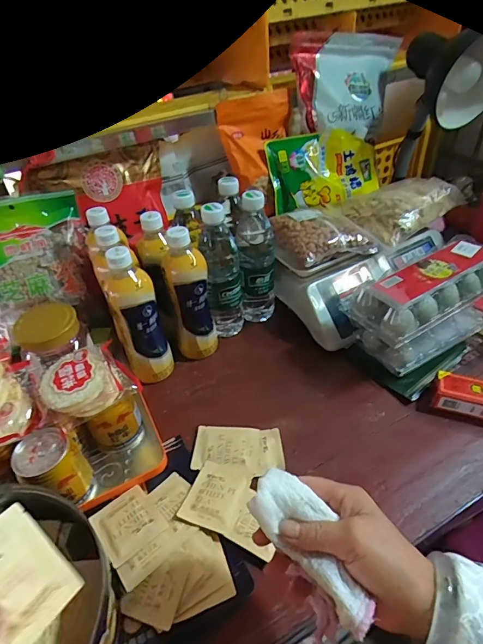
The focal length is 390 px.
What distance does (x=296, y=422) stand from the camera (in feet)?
1.670

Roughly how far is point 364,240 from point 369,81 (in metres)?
0.315

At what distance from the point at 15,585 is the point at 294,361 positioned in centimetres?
40.9

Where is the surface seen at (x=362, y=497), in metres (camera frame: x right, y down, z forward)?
(0.091, 0.133, 0.299)

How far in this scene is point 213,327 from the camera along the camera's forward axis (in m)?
0.602

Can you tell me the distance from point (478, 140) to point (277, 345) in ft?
1.940

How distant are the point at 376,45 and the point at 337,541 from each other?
774mm

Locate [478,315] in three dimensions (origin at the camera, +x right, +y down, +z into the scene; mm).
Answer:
(327, -9, 545)

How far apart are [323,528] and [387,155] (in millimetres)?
795

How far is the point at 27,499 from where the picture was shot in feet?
1.349

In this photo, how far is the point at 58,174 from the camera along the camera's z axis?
594 mm

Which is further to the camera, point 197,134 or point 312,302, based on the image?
point 197,134

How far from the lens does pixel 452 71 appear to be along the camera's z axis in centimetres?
57.4

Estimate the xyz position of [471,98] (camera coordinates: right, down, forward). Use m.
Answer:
(0.363, -0.353, 0.622)

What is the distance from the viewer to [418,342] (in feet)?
1.699

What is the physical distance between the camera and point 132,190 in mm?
631

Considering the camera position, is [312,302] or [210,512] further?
[312,302]

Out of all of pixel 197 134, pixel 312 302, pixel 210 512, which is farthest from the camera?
pixel 197 134

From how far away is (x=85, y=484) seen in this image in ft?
1.476

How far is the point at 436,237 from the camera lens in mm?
632

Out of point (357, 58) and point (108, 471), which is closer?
point (108, 471)

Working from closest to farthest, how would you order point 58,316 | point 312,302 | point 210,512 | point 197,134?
point 210,512
point 58,316
point 312,302
point 197,134

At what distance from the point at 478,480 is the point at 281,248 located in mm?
393
